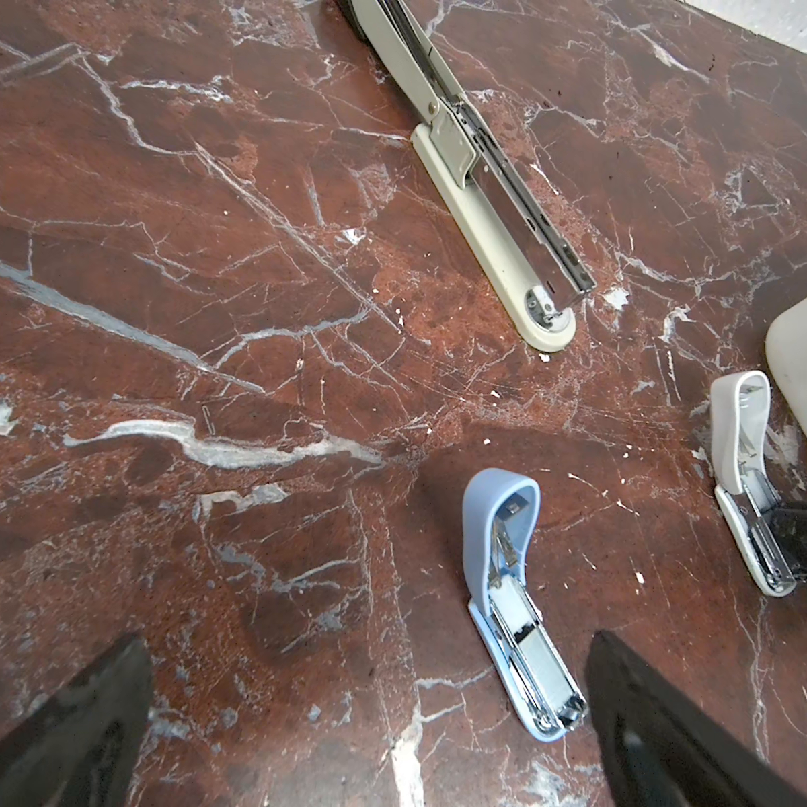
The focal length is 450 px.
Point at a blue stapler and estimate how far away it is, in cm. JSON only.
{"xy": [501, 497], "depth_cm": 15.3}
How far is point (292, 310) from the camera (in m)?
0.22
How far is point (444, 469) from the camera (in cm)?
21.4
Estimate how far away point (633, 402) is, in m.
0.26
